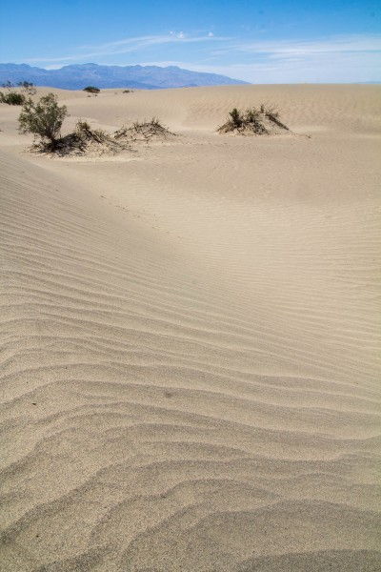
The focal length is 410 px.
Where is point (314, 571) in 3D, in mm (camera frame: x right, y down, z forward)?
(453, 1040, 1485)

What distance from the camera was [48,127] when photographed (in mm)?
12992

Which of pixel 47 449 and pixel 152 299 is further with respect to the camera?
pixel 152 299

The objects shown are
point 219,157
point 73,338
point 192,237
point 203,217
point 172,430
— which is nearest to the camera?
point 172,430

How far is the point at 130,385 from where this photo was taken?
211 cm

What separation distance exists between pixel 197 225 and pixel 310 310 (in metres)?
3.74

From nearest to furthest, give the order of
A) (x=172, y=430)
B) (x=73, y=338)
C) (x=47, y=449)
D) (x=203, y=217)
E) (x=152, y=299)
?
(x=47, y=449) < (x=172, y=430) < (x=73, y=338) < (x=152, y=299) < (x=203, y=217)

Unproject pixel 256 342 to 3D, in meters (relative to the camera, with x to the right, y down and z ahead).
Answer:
(0.51, 0.44, 3.13)

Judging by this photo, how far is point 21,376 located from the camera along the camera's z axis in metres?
1.94

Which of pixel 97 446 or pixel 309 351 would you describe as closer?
pixel 97 446

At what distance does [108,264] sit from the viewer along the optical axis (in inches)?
147

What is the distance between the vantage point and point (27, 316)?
93.2 inches

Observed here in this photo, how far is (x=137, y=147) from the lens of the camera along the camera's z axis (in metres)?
14.5

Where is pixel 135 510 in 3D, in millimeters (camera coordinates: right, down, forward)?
(-198, 809, 1470)

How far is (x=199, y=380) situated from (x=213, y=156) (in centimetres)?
1212

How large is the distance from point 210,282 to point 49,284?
77.6 inches

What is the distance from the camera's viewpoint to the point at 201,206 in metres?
8.97

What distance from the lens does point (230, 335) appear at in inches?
122

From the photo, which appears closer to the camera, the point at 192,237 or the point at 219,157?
the point at 192,237

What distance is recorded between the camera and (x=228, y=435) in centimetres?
199

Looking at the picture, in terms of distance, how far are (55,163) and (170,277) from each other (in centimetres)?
934

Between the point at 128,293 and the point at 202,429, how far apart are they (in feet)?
4.90

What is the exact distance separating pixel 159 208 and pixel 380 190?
554 centimetres
